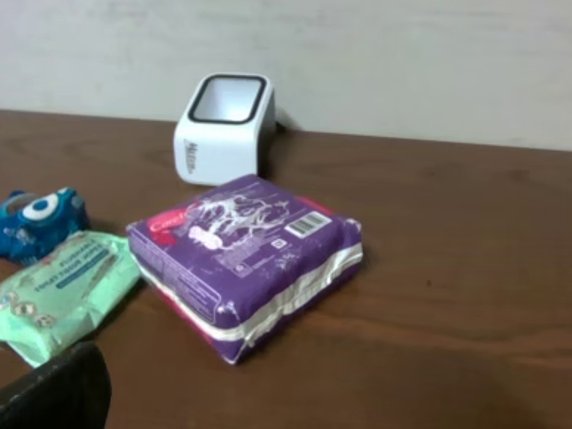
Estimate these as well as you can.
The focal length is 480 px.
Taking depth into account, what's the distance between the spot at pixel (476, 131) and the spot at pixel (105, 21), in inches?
19 inches
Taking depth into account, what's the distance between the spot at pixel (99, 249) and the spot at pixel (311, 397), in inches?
8 inches
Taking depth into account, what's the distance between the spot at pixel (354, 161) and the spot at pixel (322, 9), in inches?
7 inches
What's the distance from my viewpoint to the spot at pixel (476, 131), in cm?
56 centimeters
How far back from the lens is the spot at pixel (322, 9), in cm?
54 centimeters
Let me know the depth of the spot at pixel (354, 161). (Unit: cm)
55 centimeters
